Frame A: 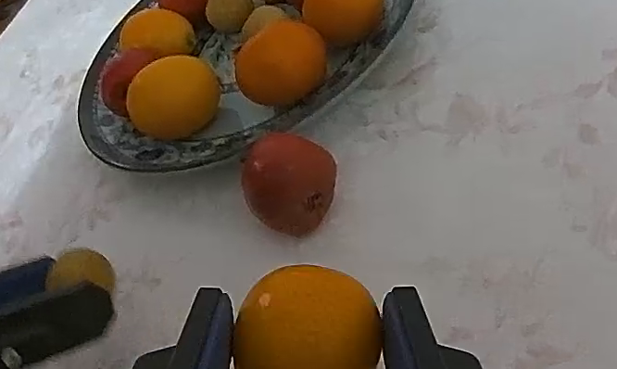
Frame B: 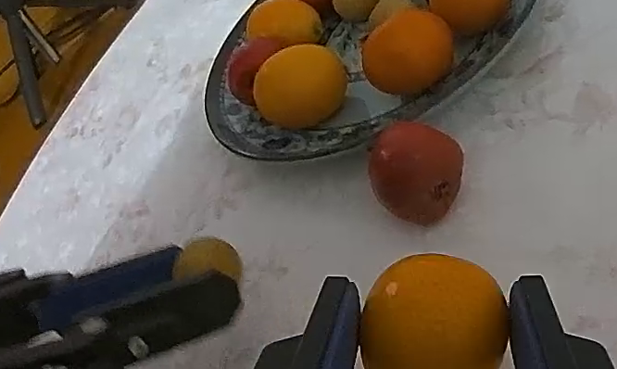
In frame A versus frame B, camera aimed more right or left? right
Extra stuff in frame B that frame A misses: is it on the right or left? left
